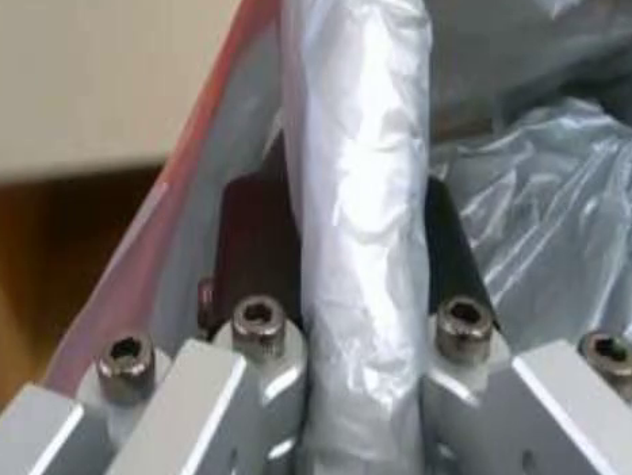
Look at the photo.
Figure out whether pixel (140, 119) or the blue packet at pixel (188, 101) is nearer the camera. I can't see the blue packet here.
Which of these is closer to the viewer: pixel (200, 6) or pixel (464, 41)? pixel (464, 41)
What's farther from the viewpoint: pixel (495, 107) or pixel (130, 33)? pixel (130, 33)
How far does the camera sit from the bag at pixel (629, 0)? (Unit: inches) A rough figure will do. 6 inches
